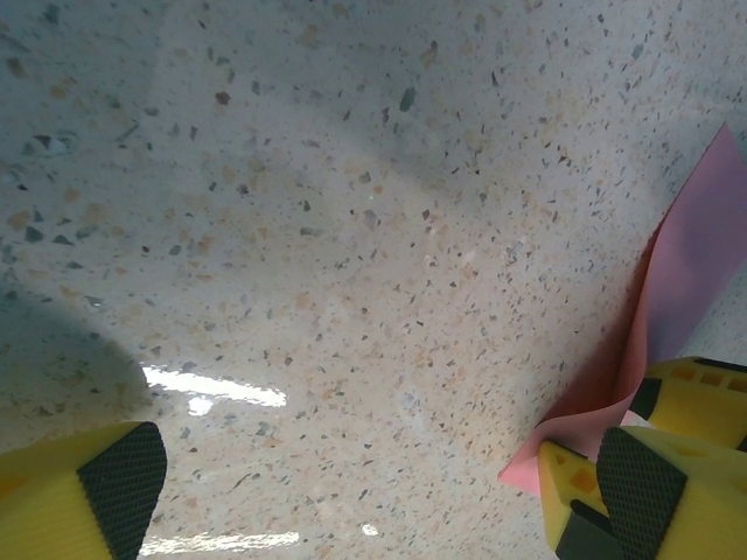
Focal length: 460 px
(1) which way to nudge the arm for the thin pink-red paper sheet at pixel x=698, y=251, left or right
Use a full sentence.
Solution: Compared with the jaws, the thin pink-red paper sheet at pixel x=698, y=251 is off to the right.
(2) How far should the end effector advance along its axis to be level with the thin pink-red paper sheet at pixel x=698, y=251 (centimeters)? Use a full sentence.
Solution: Along the gripper's pointing direction, the thin pink-red paper sheet at pixel x=698, y=251 lies ahead of the fingertips by 13.4 cm.
